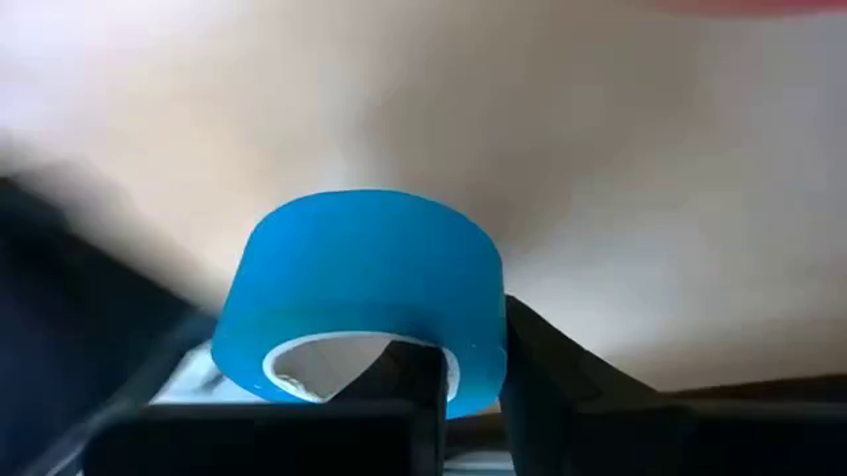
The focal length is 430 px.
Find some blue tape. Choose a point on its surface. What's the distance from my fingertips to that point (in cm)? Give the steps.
Where the fingertips would meet: at (466, 314), depth ≈ 10.9 cm
Blue tape: at (365, 259), depth ≈ 7.6 cm
Ahead = object depth - fingertip depth = 7.6 - 10.9 = -3.3 cm
Right of the fingertips ≈ -2.1 cm
Down from the fingertips ≈ -1.5 cm
Distance = √(ahead² + right² + down²) = √((-3.3)² + (-2.1)² + (-1.5)²) = 4.2 cm
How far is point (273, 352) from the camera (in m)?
0.09
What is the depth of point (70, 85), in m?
0.13
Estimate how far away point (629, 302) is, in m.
0.11
